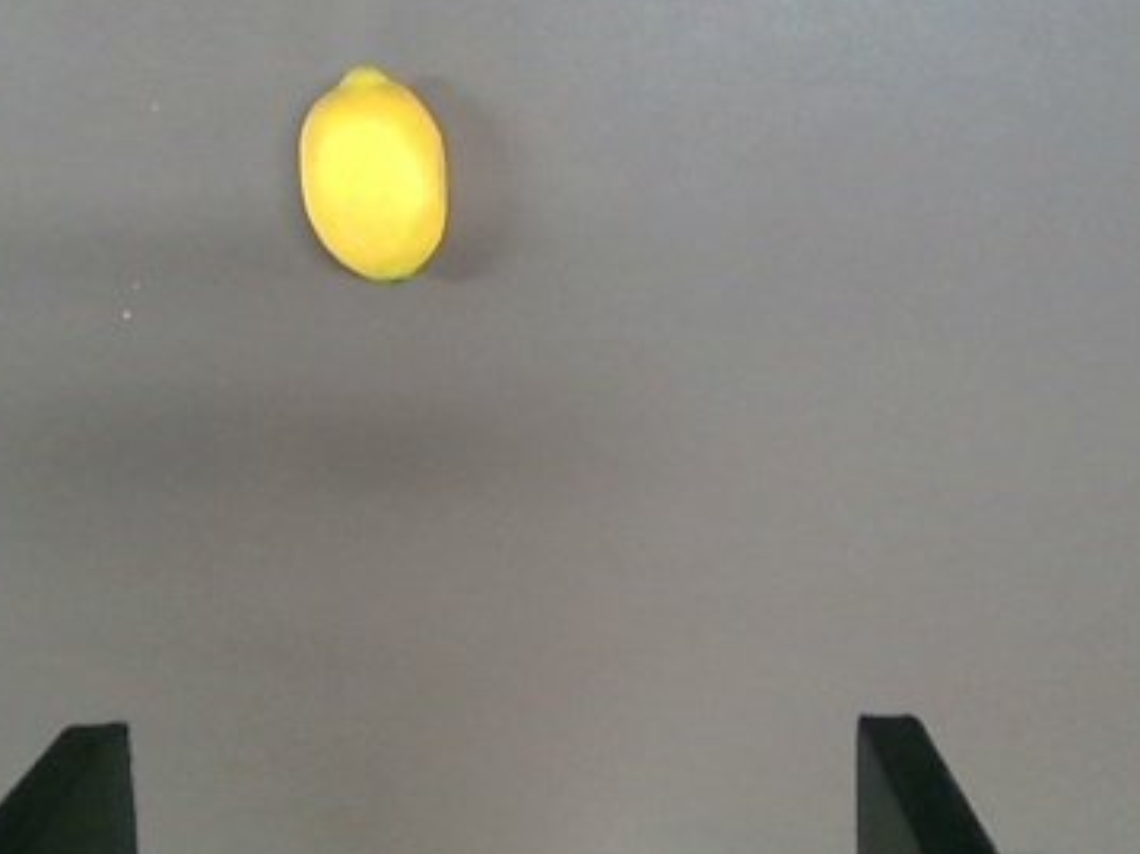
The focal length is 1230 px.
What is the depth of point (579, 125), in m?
0.554
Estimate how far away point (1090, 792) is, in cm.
60.4
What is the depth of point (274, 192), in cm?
56.2
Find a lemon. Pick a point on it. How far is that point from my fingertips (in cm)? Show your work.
Where the fingertips would meet: at (495, 741), depth ≈ 16.4 cm
Lemon: at (373, 169), depth ≈ 50.4 cm
Forward = object depth - fingertip depth = 50.4 - 16.4 = 34.0 cm
Right of the fingertips ≈ -7.2 cm
Down from the fingertips ≈ -11.1 cm
Straight-line distance = sqrt(forward^2 + right^2 + down^2) = sqrt(34.0^2 + (-7.2)^2 + (-11.1)^2) = 36.5 cm
